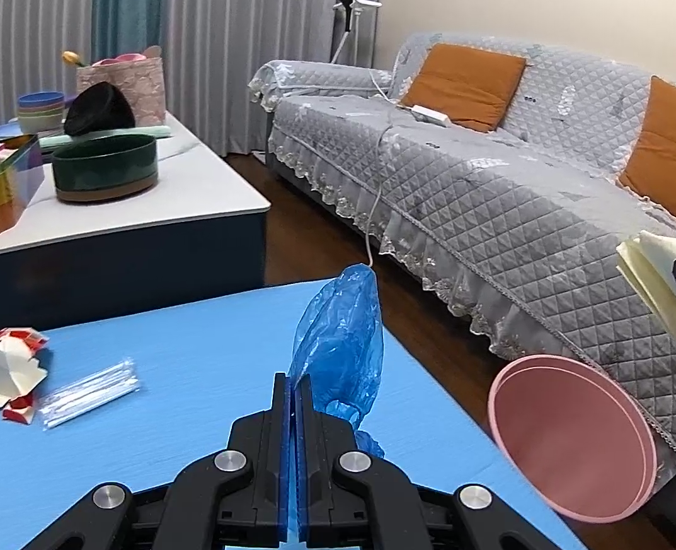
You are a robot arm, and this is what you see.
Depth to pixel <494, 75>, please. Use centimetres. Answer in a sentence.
The camera is separated from pixel <494, 75> by 129.6 cm.

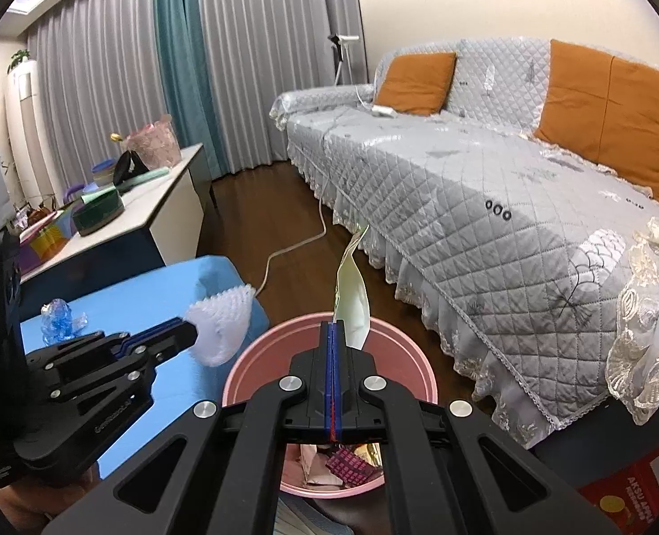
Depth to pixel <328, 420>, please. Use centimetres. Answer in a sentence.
The camera is separated from pixel <328, 420> by 6.9 cm.

